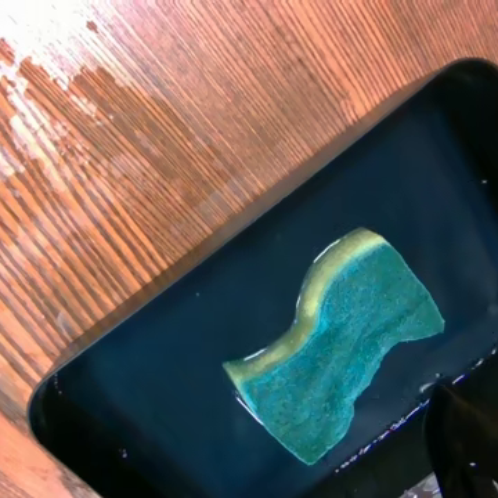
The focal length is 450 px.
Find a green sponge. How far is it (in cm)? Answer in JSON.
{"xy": [365, 306], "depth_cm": 22.6}
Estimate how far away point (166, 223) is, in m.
0.231
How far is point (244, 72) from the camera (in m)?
0.220
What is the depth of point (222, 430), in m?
0.262
